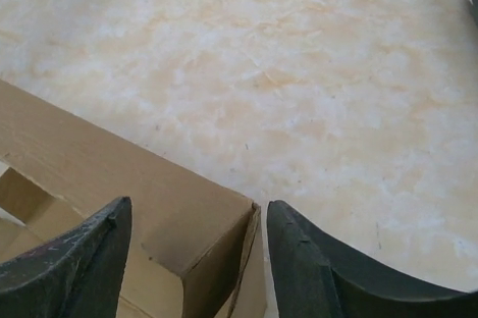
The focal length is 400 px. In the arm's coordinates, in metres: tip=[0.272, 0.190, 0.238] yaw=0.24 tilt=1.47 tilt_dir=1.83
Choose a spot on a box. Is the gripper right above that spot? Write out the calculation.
Box: pixel (192, 287)
Spot straight below the gripper: (205, 237)
Gap right in the picture ≈ -0.007 m
Gap up in the picture ≈ -0.018 m
Picture right, in the arm's axes = (cos(yaw), sin(yaw)) = (cos(0.24), sin(0.24)) = (0.971, 0.238)
Picture up, in the arm's axes = (-sin(yaw), cos(yaw)) = (-0.238, 0.971)
Move = gap right × picture right + gap up × picture up = -0.007 × (0.971, 0.238) + (-0.018) × (-0.238, 0.971) = (-0.003, -0.019) m
Target = tip + move = (0.272, 0.190) + (-0.003, -0.019) = (0.269, 0.171) m
Length of the move = √((-0.003)² + (-0.019)²) = 0.019 m
Lined up (within 0.02 m)? 0.019 < 0.02, so yes
